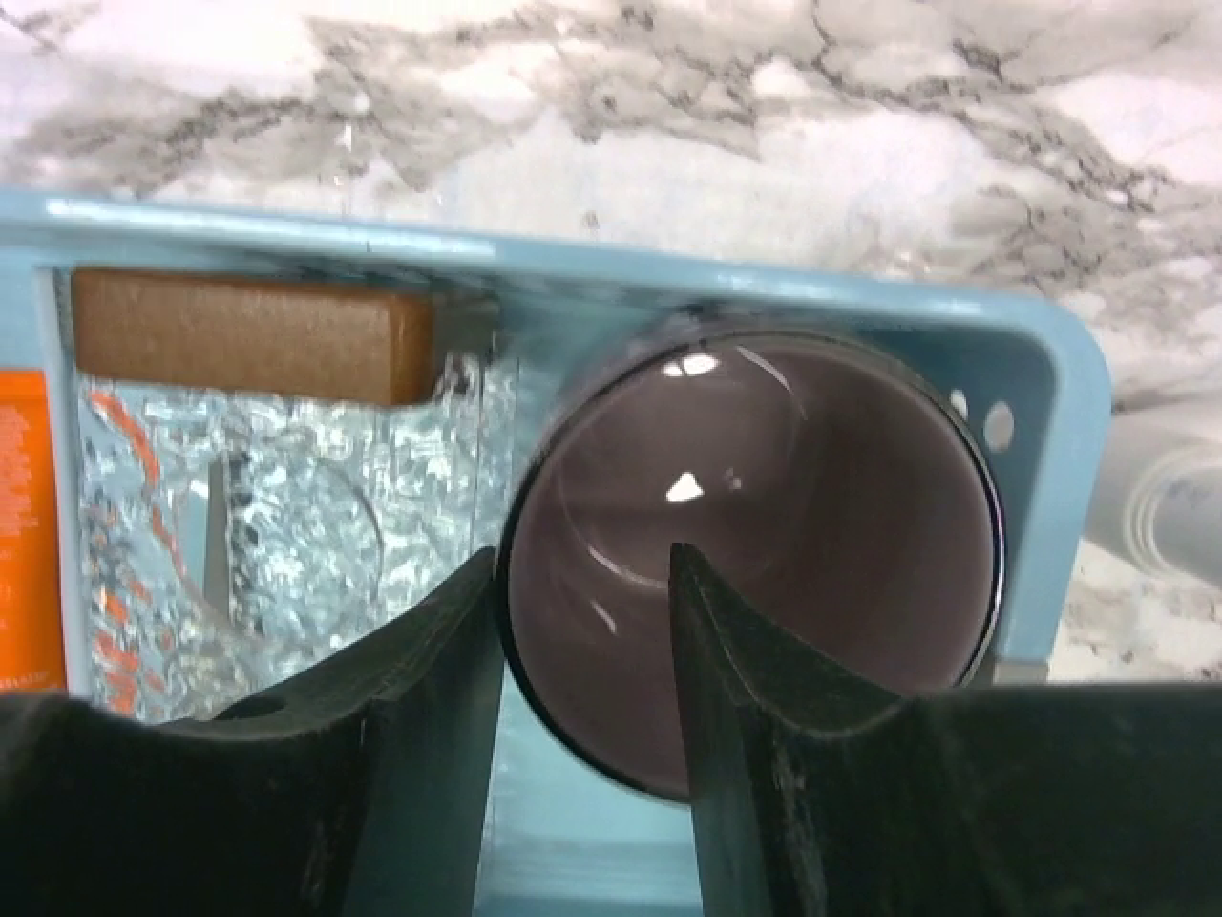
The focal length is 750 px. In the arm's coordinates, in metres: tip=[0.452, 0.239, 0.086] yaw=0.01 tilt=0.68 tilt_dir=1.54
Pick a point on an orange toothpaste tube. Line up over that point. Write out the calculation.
Orange toothpaste tube: at (31, 631)
Where the gripper would land: (590, 496)
Gap right in the picture ≈ -0.150 m
Gap up in the picture ≈ -0.032 m
Picture right, in the arm's axes = (cos(yaw), sin(yaw)) = (cos(0.01), sin(0.01)) = (1.000, 0.010)
Picture up, in the arm's axes = (-sin(yaw), cos(yaw)) = (-0.010, 1.000)
Move = gap right · picture right + gap up · picture up = -0.150 · (1.000, 0.010) + (-0.032) · (-0.010, 1.000) = (-0.150, -0.034) m
New position = tip + move = (0.452, 0.239) + (-0.150, -0.034) = (0.302, 0.205) m
Length of the move = √((-0.150)² + (-0.034)²) = 0.154 m
Already lined up (within 0.02 m)? 0.154 ≥ 0.02, so no
